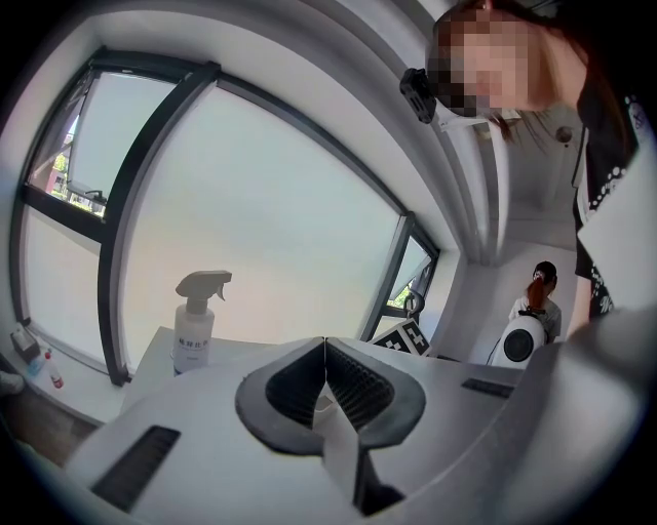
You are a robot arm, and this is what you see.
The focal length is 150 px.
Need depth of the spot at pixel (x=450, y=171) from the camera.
82.3 cm.
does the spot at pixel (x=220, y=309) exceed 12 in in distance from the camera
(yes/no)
Yes.
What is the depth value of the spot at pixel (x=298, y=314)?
91.9 cm.
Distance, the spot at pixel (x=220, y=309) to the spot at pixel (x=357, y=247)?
92.2 cm.
